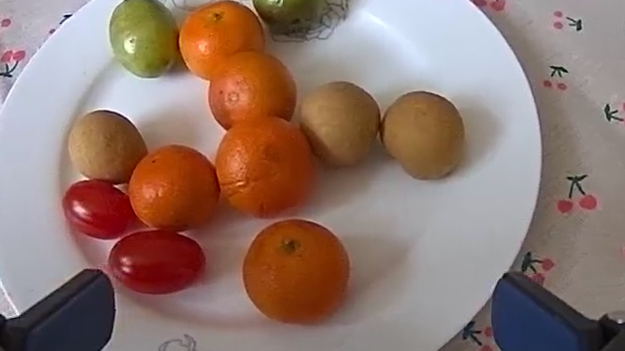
object width the brown fruit at pixel x=338, y=113:
2.5 cm
sensor-to-white plate at pixel x=428, y=246 distance:
20.7 cm
the brown fruit at pixel x=338, y=113 distance from the kiwi at pixel x=105, y=146:
8.1 cm
depth reading for the kiwi at pixel x=105, y=146:
22.3 cm
